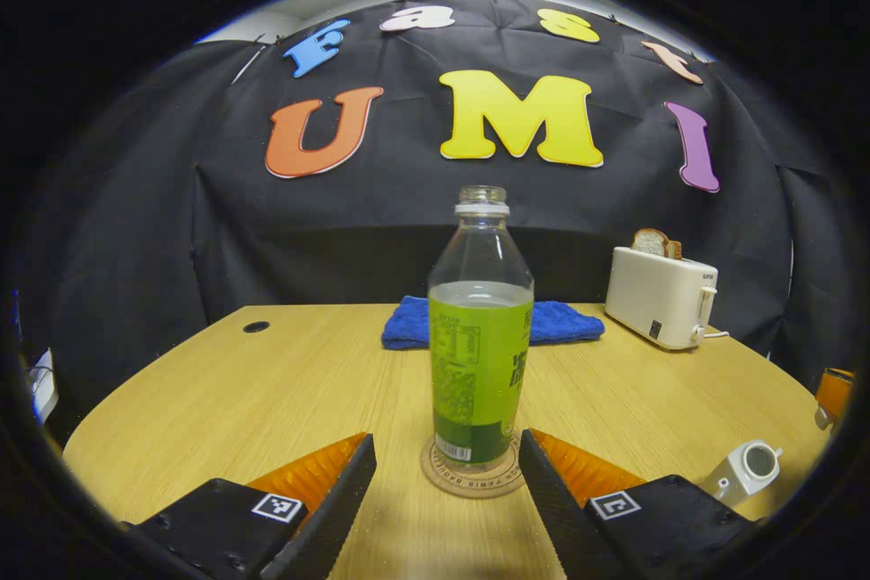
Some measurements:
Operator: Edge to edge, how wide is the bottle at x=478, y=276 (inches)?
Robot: 2.0
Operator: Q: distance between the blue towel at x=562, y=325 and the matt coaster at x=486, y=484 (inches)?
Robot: 11.5
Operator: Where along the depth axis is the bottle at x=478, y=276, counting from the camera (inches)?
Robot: 5.0
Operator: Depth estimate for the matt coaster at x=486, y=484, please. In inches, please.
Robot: 6.2
